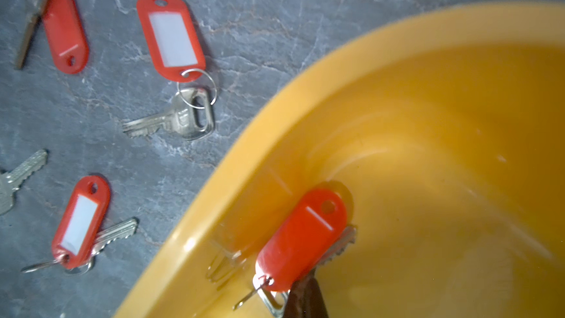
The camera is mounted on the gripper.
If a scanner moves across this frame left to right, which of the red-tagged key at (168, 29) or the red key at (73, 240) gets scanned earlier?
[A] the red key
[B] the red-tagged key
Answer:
A
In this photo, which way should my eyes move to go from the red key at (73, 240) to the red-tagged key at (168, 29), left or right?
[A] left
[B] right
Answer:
B
